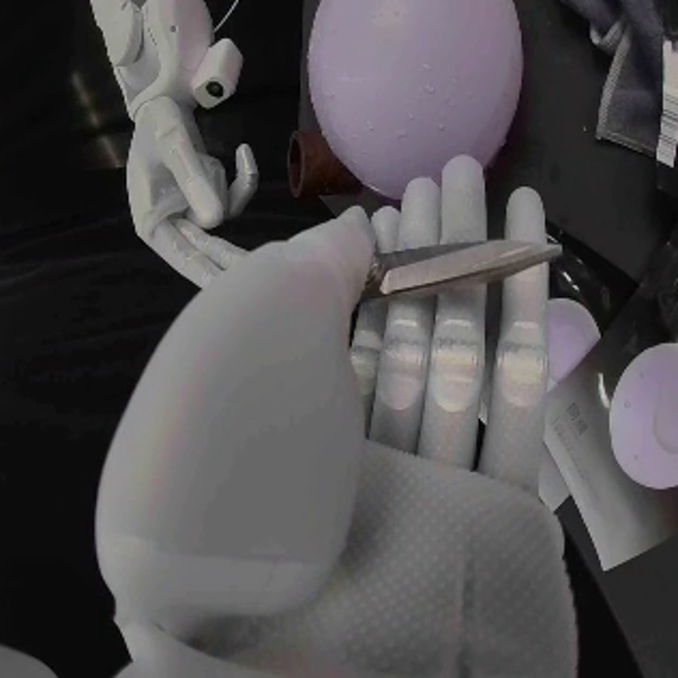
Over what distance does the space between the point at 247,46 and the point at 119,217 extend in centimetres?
80.6

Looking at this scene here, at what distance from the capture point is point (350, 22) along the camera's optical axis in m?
0.121

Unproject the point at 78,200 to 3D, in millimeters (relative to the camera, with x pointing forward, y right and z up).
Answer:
(861, -1109, 448)

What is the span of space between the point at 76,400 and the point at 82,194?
826mm

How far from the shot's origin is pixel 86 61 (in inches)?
24.34

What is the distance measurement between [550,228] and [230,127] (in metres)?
1.236

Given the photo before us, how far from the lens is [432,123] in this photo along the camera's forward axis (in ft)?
0.447

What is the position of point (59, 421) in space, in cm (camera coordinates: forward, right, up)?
(48.3, -65.5, -18.2)

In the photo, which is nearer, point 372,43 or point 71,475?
point 372,43

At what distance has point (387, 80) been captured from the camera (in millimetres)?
128

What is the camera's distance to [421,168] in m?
0.158

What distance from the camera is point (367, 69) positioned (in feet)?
0.421

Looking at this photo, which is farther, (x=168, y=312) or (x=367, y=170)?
(x=168, y=312)

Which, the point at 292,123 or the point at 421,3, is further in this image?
the point at 292,123

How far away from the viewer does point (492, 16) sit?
10.7 cm

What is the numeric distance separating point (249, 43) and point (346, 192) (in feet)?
3.137

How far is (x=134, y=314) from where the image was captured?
723mm

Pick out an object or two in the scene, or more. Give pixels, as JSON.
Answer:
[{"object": "wrapper", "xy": [661, 413]}]
